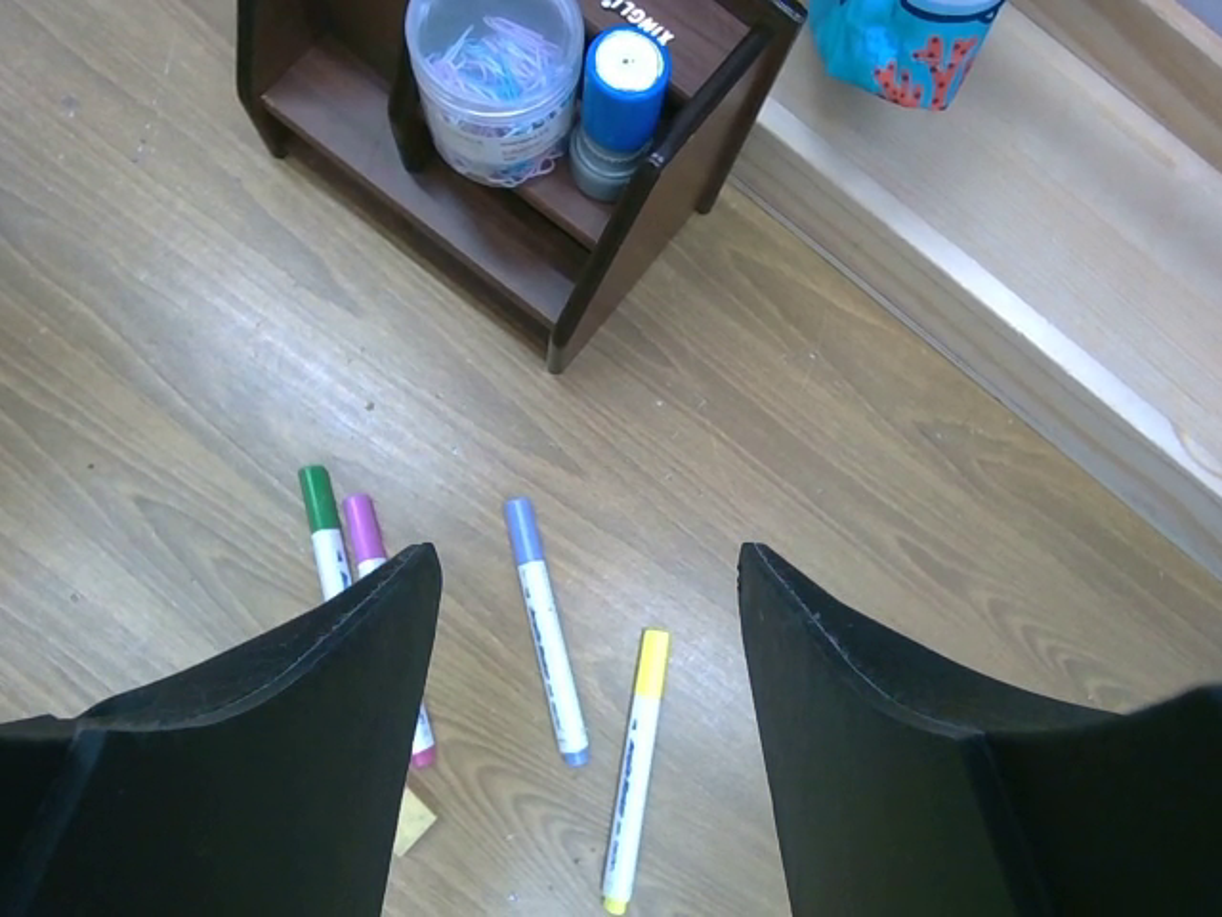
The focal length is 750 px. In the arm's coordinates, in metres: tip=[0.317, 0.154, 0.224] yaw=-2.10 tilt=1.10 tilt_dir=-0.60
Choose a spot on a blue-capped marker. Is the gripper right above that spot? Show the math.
Blue-capped marker: pixel (520, 514)
Going straight down, the gripper lands at: (538, 605)
Error right in the picture: about -0.008 m
Error up in the picture: about 0.042 m
Picture right, in the arm's axes = (cos(yaw), sin(yaw)) = (cos(-2.10), sin(-2.10)) = (-0.505, -0.863)
Picture up, in the arm's axes = (-sin(yaw), cos(yaw)) = (0.863, -0.505)
Move = error right * picture right + error up * picture up = -0.008 * (-0.505, -0.863) + 0.042 * (0.863, -0.505) = (0.040, -0.014) m
New position = tip + move = (0.317, 0.154) + (0.040, -0.014) = (0.357, 0.140) m
Length of the move = sqrt(0.040^2 + (-0.014)^2) = 0.042 m
Lined up (within 0.02 m)? 0.042 >= 0.02, so no
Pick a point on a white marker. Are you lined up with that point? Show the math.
White marker: pixel (655, 640)
Going straight down, the gripper lands at: (538, 605)
Error right in the picture: about 0.056 m
Error up in the picture: about -0.016 m
Picture right, in the arm's axes = (cos(yaw), sin(yaw)) = (cos(-2.10), sin(-2.10)) = (-0.505, -0.863)
Picture up, in the arm's axes = (-sin(yaw), cos(yaw)) = (0.863, -0.505)
Move = error right * picture right + error up * picture up = 0.056 * (-0.505, -0.863) + (-0.016) * (0.863, -0.505) = (-0.042, -0.040) m
New position = tip + move = (0.317, 0.154) + (-0.042, -0.040) = (0.275, 0.114) m
Length of the move = sqrt((-0.042)^2 + (-0.040)^2) = 0.058 m
Lined up (within 0.02 m)? 0.058 >= 0.02, so no
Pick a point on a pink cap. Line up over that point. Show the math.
Pink cap: pixel (358, 507)
Going straight down, the gripper lands at: (538, 605)
Error right in the picture: about -0.082 m
Error up in the picture: about 0.043 m
Picture right, in the arm's axes = (cos(yaw), sin(yaw)) = (cos(-2.10), sin(-2.10)) = (-0.505, -0.863)
Picture up, in the arm's axes = (-sin(yaw), cos(yaw)) = (0.863, -0.505)
Move = error right * picture right + error up * picture up = -0.082 * (-0.505, -0.863) + 0.043 * (0.863, -0.505) = (0.079, 0.049) m
New position = tip + move = (0.317, 0.154) + (0.079, 0.049) = (0.396, 0.203) m
Length of the move = sqrt(0.079^2 + 0.049^2) = 0.093 m
Lined up already (within 0.02 m)? 0.093 >= 0.02, so no
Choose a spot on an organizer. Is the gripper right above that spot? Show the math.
Organizer: pixel (325, 67)
Going straight down, the gripper lands at: (538, 605)
Error right in the picture: about -0.103 m
Error up in the picture: about 0.237 m
Picture right, in the arm's axes = (cos(yaw), sin(yaw)) = (cos(-2.10), sin(-2.10)) = (-0.505, -0.863)
Picture up, in the arm's axes = (-sin(yaw), cos(yaw)) = (0.863, -0.505)
Move = error right * picture right + error up * picture up = -0.103 * (-0.505, -0.863) + 0.237 * (0.863, -0.505) = (0.257, -0.031) m
New position = tip + move = (0.317, 0.154) + (0.257, -0.031) = (0.574, 0.123) m
Length of the move = sqrt(0.257^2 + (-0.031)^2) = 0.259 m
Lined up (within 0.02 m)? 0.259 >= 0.02, so no
